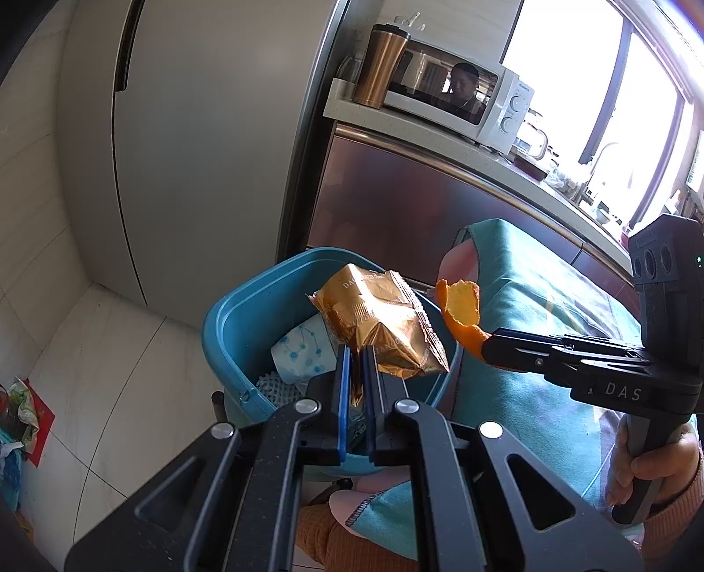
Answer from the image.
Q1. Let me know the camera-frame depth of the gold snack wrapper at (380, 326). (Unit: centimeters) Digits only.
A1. 13.1

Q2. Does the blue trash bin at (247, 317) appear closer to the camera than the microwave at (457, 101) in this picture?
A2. Yes

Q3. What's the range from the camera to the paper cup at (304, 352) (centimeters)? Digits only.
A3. 30.2

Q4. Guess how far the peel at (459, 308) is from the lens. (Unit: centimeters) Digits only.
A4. 17.1

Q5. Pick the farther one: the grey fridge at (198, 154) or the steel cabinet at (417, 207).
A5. steel cabinet

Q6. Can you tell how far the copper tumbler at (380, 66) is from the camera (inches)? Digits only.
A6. 16.8

